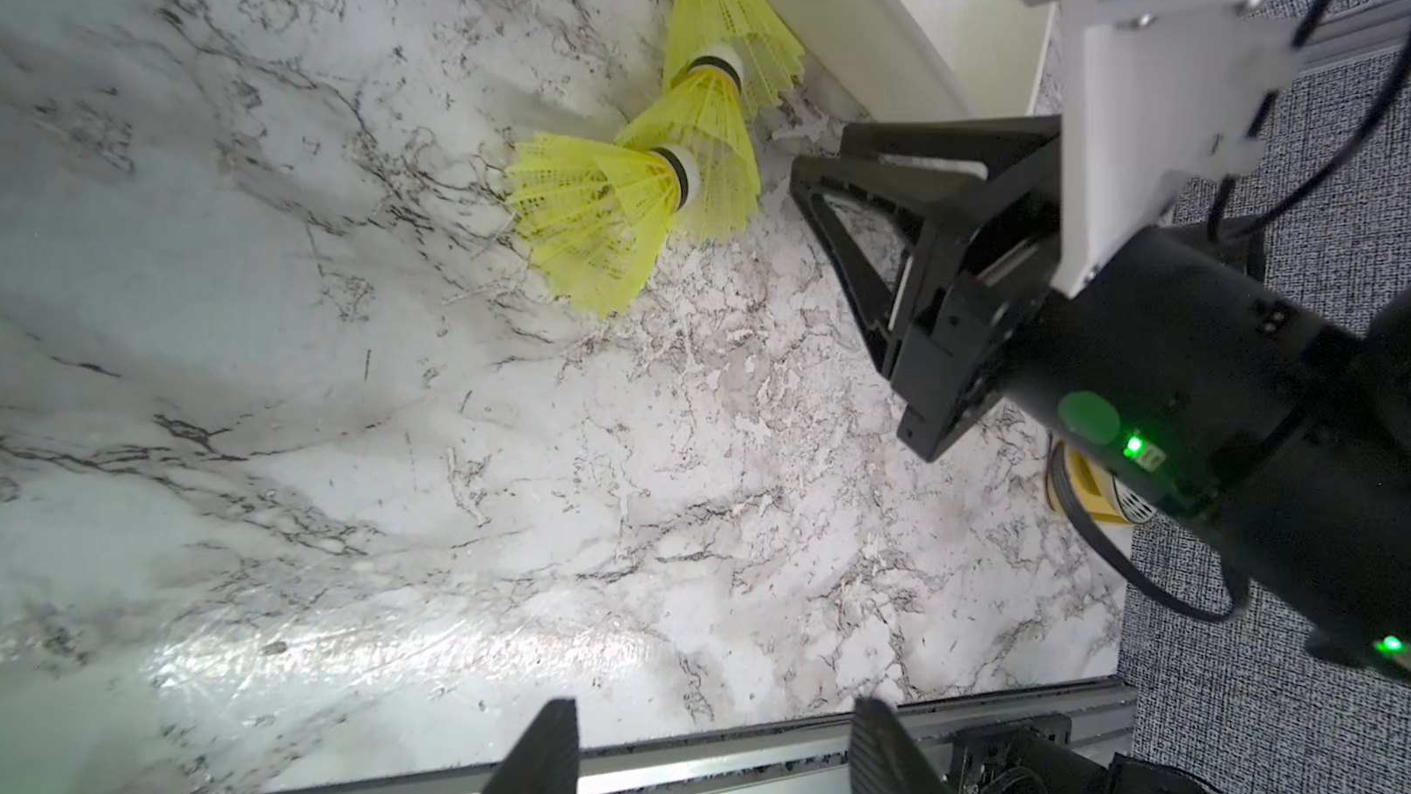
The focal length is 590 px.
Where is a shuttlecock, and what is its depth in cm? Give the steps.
Location: (596, 197)
Endpoints: (515, 155), (661, 246)
Size in the image = sqrt((661 - 515)**2 + (246 - 155)**2) = 172 px
Actual size ~ 6.2 cm
Depth = focal length * actual size / size in the image = 590 * 6.2 / 172 = 21.3 cm
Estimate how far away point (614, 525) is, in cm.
26.5
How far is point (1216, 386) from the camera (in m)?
0.135
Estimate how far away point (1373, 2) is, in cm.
64.8
